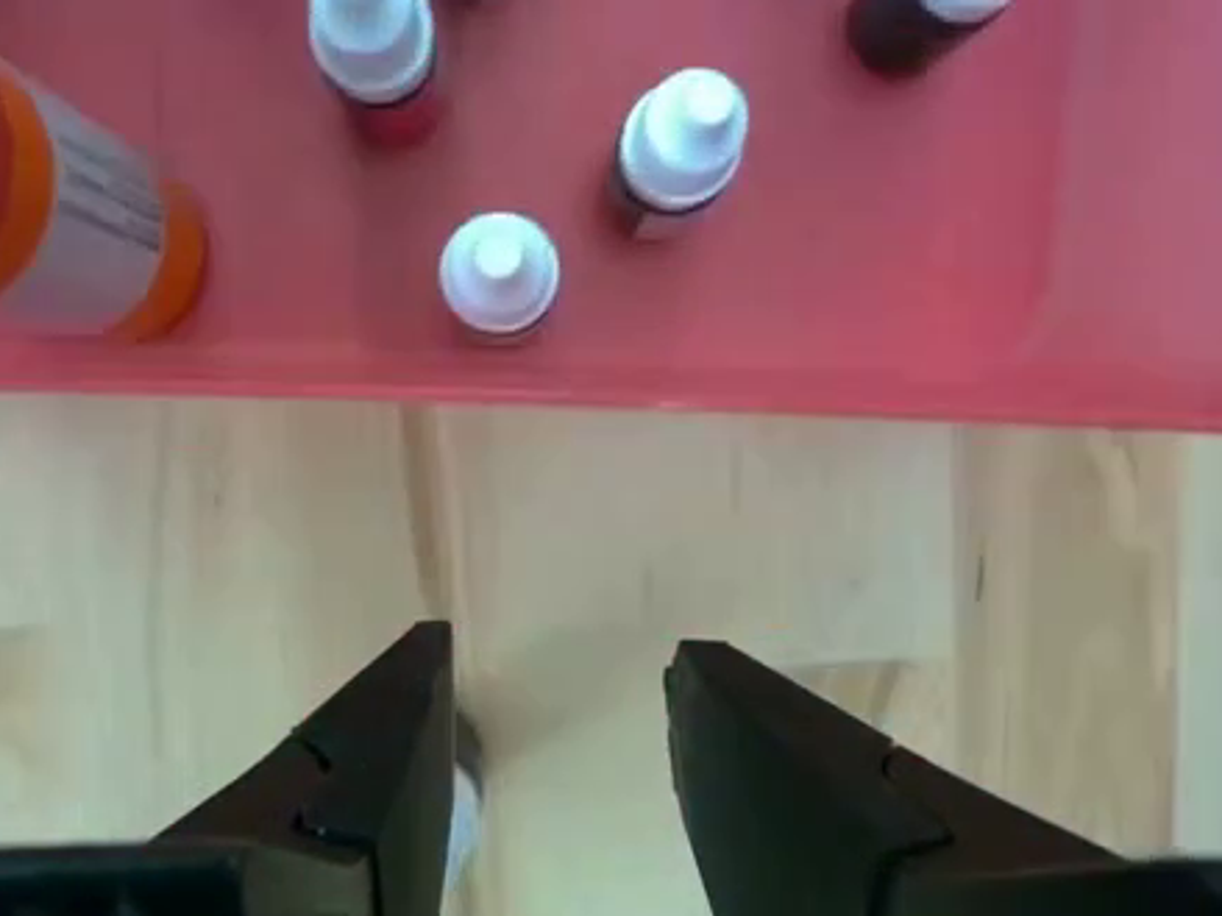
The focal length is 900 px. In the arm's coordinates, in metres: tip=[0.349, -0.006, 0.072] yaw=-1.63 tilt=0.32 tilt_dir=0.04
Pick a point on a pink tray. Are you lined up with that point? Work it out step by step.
Pink tray: pixel (1034, 238)
Spot straight below the gripper: (554, 597)
Offset right in the picture ≈ 0.088 m
Offset up in the picture ≈ 0.067 m
Picture right, in the arm's axes = (cos(yaw), sin(yaw)) = (cos(-1.63), sin(-1.63)) = (-0.059, -0.998)
Picture up, in the arm's axes = (-sin(yaw), cos(yaw)) = (0.998, -0.059)
Move = offset right · picture right + offset up · picture up = 0.088 · (-0.059, -0.998) + 0.067 · (0.998, -0.059) = (0.062, -0.092) m
Target = tip + move = (0.349, -0.006) + (0.062, -0.092) = (0.411, -0.098) m
Length of the move = √(0.062² + (-0.092)²) = 0.111 m
Lined up (within 0.02 m)? 0.111 ≥ 0.02, so no
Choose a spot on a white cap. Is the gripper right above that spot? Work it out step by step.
White cap: pixel (683, 137)
Spot straight below the gripper: (554, 597)
Offset right in the picture ≈ 0.017 m
Offset up in the picture ≈ 0.070 m
Picture right, in the arm's axes = (cos(yaw), sin(yaw)) = (cos(-1.63), sin(-1.63)) = (-0.059, -0.998)
Picture up, in the arm's axes = (-sin(yaw), cos(yaw)) = (0.998, -0.059)
Move = offset right · picture right + offset up · picture up = 0.017 · (-0.059, -0.998) + 0.070 · (0.998, -0.059) = (0.069, -0.021) m
Target = tip + move = (0.349, -0.006) + (0.069, -0.021) = (0.418, -0.027) m
Length of the move = √(0.069² + (-0.021)²) = 0.072 m
Lined up (within 0.02 m)? 0.072 ≥ 0.02, so no
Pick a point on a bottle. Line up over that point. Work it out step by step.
Bottle: pixel (374, 43)
Spot straight below the gripper: (554, 597)
Offset right in the picture ≈ -0.026 m
Offset up in the picture ≈ 0.084 m
Picture right, in the arm's axes = (cos(yaw), sin(yaw)) = (cos(-1.63), sin(-1.63)) = (-0.059, -0.998)
Picture up, in the arm's axes = (-sin(yaw), cos(yaw)) = (0.998, -0.059)
Move = offset right · picture right + offset up · picture up = -0.026 · (-0.059, -0.998) + 0.084 · (0.998, -0.059) = (0.085, 0.021) m
Target = tip + move = (0.349, -0.006) + (0.085, 0.021) = (0.434, 0.015) m
Length of the move = √(0.085² + 0.021²) = 0.088 m
Lined up already (within 0.02 m)? 0.088 ≥ 0.02, so no
